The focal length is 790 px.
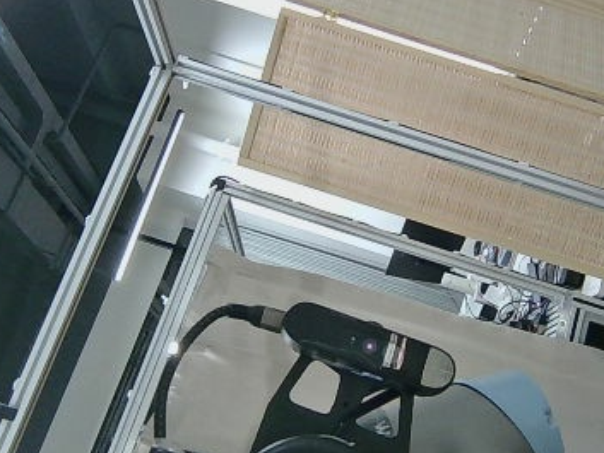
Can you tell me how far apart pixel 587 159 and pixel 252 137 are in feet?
2.629

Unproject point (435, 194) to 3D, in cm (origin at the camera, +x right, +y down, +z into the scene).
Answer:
(31.9, -7.8, 187.2)

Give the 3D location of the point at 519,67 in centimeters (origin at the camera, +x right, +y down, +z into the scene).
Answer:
(54.2, -39.8, 194.3)

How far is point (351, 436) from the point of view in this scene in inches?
15.24

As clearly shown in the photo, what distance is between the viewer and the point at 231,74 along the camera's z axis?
142.1 cm

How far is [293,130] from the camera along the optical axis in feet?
6.302

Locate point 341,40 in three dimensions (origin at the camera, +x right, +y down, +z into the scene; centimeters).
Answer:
(9.8, -45.8, 194.3)

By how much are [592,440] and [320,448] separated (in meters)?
1.575

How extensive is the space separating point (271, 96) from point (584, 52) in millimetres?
969

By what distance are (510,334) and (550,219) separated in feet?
0.944

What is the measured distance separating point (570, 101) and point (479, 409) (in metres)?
1.546

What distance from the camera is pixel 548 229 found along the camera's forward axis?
1.835 metres

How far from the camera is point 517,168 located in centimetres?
134.6

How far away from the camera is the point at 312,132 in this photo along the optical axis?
1.916m

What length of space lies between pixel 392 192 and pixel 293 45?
43.8cm

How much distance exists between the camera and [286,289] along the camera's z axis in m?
1.919

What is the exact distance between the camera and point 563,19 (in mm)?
2003

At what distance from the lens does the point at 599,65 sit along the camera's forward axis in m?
1.943
